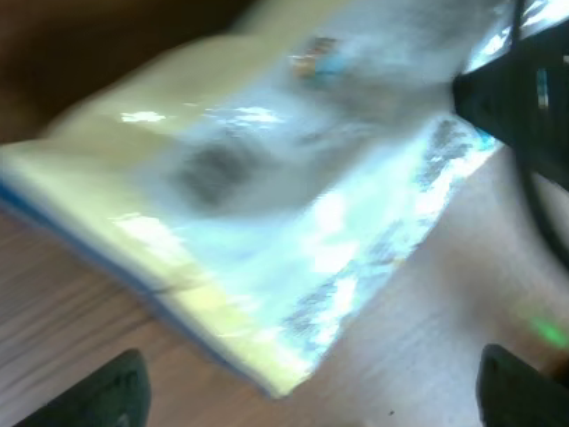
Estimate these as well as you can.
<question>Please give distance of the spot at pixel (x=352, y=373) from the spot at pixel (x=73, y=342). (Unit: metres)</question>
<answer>0.147 m</answer>
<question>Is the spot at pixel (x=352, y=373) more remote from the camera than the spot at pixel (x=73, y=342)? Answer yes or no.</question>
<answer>yes</answer>
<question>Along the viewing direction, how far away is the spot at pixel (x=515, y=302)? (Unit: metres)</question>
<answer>0.306 m</answer>
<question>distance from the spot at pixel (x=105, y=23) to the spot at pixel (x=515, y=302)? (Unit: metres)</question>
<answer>0.299 m</answer>
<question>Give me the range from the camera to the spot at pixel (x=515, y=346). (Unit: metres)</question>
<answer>0.334 m</answer>
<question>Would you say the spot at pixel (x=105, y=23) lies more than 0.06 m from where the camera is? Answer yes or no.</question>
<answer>yes</answer>
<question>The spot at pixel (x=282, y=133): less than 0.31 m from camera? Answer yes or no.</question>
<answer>yes</answer>
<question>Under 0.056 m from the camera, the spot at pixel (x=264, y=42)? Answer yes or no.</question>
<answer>no</answer>
